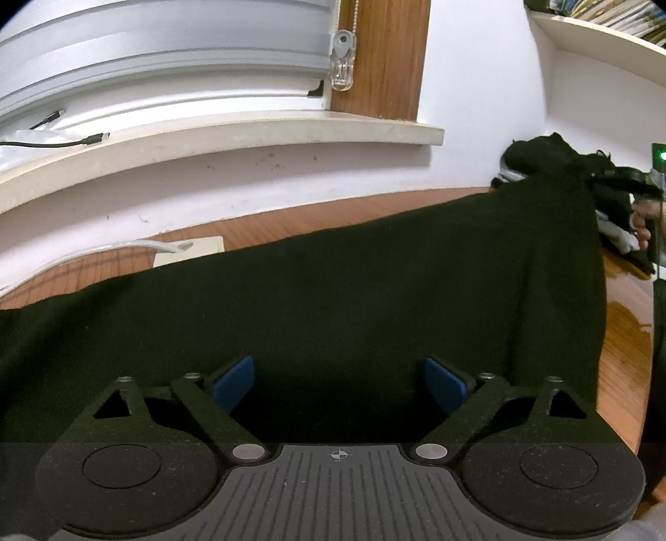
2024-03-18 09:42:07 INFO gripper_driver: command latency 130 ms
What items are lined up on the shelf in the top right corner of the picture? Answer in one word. Books
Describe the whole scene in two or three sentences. A large black cloth is spread over a wooden surface beneath a window with a pale sill and a lowered blind. Two dark gripper jaws with blue pads reach in from the bottom of the view. On the right, a hand holds a dark device with a green light near some bunched-up fabric, and a shelf is partly visible above.
How far does the camera sit from the windowsill at 208,142? 23.4 cm
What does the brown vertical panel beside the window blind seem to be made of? It seems to be made of wood.
Distance of pixel 117,93 from the lens? 23.5 cm
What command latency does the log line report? The log line reports a command latency of 130 ms.
